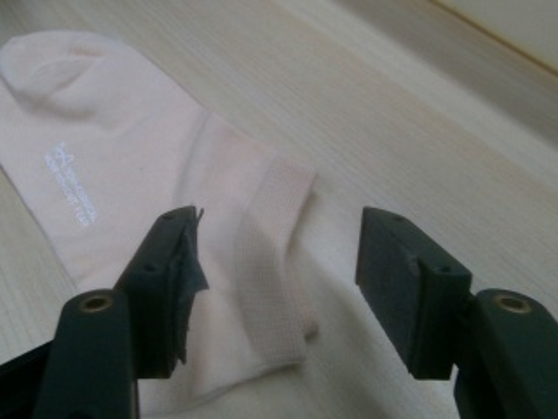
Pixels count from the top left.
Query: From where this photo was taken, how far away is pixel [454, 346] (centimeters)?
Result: The depth is 7.3 centimeters.
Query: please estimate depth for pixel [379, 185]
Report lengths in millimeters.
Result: About 147 millimeters from the camera.
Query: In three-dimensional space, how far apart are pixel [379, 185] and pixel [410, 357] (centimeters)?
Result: Around 8.3 centimeters.
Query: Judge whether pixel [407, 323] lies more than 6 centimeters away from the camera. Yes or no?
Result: yes
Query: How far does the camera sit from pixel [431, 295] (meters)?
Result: Roughly 0.071 meters.
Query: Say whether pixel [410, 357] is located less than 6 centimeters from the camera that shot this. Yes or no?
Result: no
